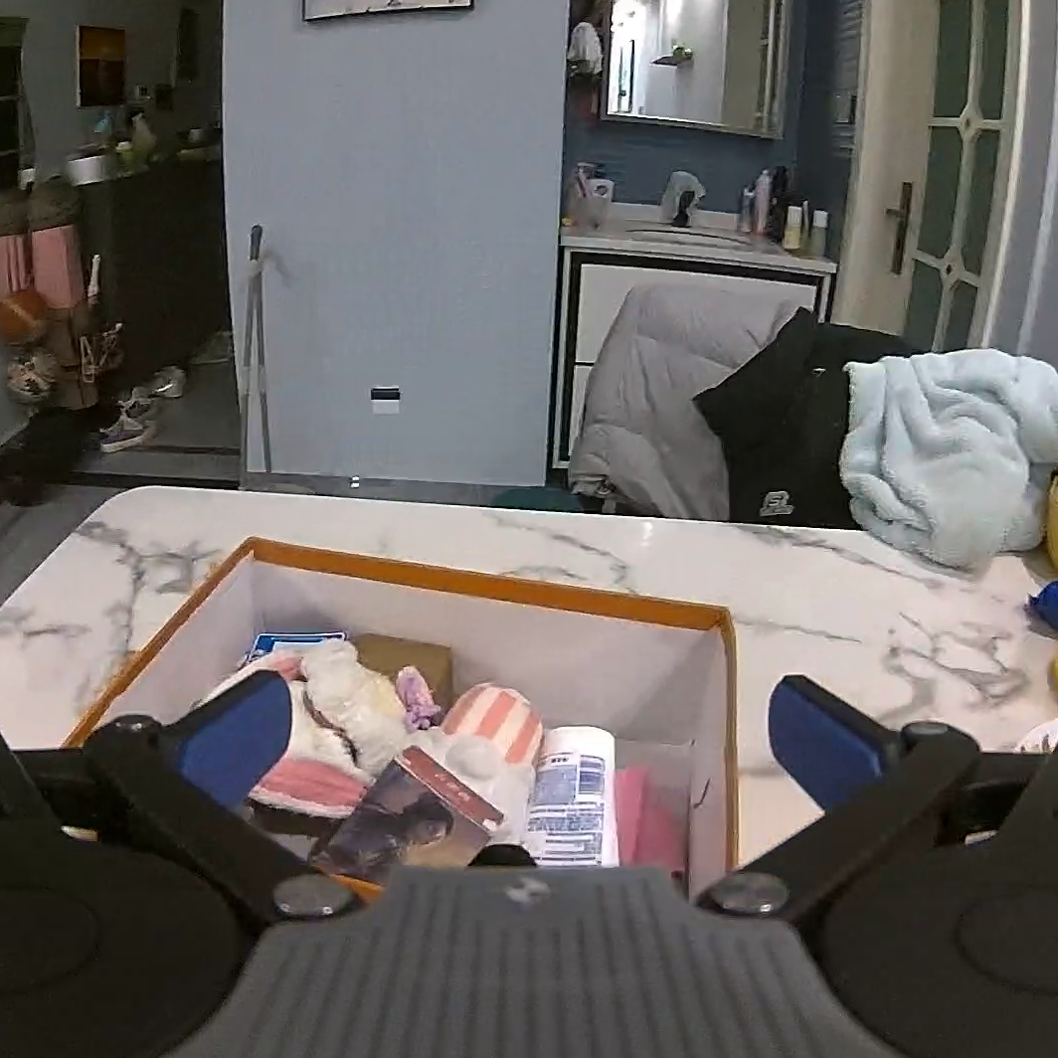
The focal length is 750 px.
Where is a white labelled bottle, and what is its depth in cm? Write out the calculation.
Location: (572, 793)
Edge pixels: (531, 795), (614, 795)
Size in pixels = 614 − 531 = 83 px
True size ≈ 4.3 cm
Depth = focal length × true size ÷ size in pixels = 750 × 4.3 ÷ 83 = 38.9 cm
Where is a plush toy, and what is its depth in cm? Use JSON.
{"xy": [348, 708], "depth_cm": 34.7}
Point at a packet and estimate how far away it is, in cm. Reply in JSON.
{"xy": [408, 812], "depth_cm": 30.5}
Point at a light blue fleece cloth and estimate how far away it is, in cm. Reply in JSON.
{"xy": [955, 454], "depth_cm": 66.3}
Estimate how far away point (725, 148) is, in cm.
219.7
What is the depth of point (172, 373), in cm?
301.9
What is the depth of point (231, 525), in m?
0.671
